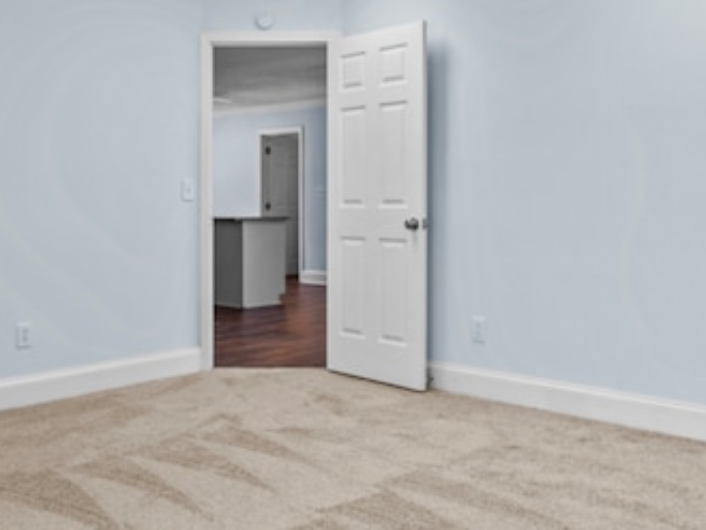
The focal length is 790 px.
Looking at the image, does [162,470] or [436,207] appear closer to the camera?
[162,470]

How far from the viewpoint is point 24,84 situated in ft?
13.3

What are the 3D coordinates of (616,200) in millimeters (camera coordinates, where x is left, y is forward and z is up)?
(-1273, 3917, 320)

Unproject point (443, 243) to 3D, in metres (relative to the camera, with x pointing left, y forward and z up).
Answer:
(-0.51, 4.62, 0.13)

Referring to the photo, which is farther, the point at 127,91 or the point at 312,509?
the point at 127,91

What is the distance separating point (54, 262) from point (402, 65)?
2.25 metres

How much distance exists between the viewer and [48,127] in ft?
13.7

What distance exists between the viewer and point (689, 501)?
2957 mm

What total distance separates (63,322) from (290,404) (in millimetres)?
1341

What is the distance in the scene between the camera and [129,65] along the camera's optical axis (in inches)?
179

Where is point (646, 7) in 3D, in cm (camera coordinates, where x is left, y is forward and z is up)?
(-139, 376, 123)

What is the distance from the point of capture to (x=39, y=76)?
4.11 meters

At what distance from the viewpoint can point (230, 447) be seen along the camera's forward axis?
11.3 ft

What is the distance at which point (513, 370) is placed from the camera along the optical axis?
435cm

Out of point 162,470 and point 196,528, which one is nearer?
point 196,528

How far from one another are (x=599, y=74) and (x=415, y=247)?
1.36 metres

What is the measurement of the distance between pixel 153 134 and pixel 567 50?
243cm

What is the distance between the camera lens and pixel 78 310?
4.37 meters

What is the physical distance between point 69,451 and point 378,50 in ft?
9.09

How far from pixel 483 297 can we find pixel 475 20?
1.54 metres

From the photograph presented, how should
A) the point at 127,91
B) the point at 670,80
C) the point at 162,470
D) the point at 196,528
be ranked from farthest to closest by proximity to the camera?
the point at 127,91 > the point at 670,80 > the point at 162,470 > the point at 196,528

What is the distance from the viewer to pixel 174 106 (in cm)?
482

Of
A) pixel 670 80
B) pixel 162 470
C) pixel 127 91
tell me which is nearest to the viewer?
pixel 162 470
